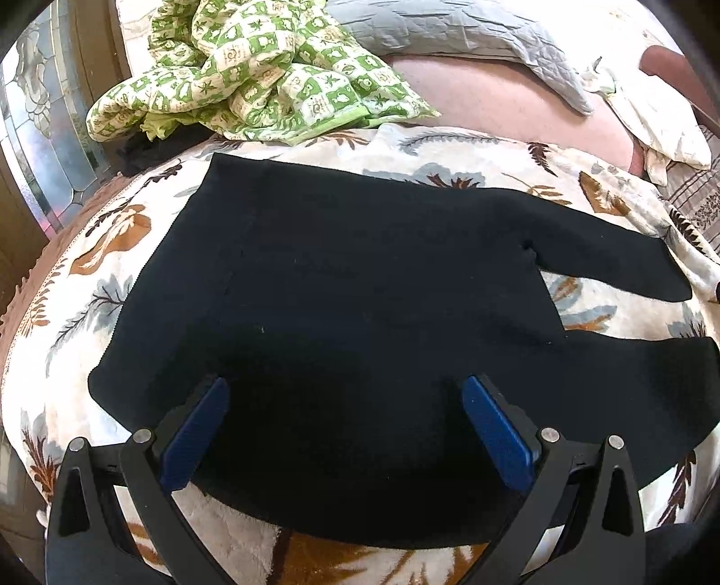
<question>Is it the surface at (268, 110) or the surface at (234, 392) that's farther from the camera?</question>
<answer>surface at (268, 110)</answer>
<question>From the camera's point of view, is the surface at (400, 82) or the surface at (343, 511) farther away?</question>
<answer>surface at (400, 82)</answer>
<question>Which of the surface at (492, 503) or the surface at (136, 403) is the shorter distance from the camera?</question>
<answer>surface at (492, 503)</answer>
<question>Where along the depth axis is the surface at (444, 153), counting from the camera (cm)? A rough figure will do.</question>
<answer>33</answer>
